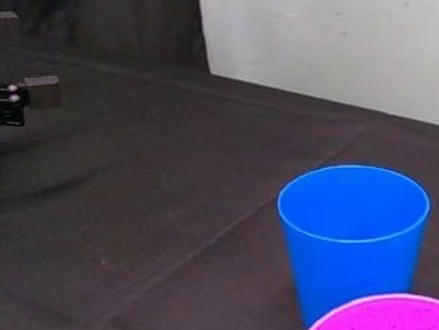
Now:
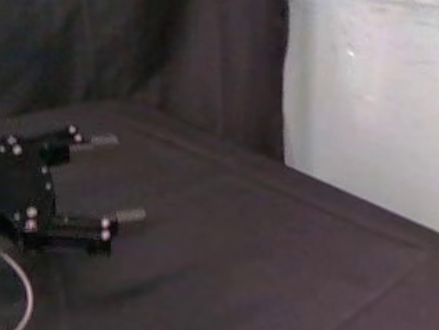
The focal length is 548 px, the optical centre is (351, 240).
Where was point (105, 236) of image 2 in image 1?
[15, 99]
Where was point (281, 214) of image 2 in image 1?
[211, 111]
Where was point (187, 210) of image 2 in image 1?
[109, 117]
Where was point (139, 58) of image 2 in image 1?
out of view
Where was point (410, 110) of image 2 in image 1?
[334, 19]
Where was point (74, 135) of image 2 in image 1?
out of view
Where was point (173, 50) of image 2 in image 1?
out of view
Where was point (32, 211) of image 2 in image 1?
out of view
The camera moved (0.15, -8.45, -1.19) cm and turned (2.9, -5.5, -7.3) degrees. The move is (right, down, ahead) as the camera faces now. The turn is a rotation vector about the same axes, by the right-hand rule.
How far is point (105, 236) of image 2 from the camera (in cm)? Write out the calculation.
In image 1: (15, 99)
Lens distortion: too large to triangulate
Estimated depth ≈ 34.8 cm
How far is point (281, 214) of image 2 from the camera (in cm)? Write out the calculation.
In image 1: (211, 111)
Lens distortion: small
Without the rotation = (211, 111) rotated by (-2.9, 5.5, 7.3) degrees = (282, 129)
Disparity in y = 129 - 214 = -85 px
Pixels from centre = 129 - 240 = -111 px
Depth = (focal length × move down - pixels from centre × move ahead) / disparity = (548 × (-8.45) - (-111) × (-1.19)) / (-85) = (-4630.6 - 132.09) / (-85) = -4762.69 / (-85) = 56.0 cm
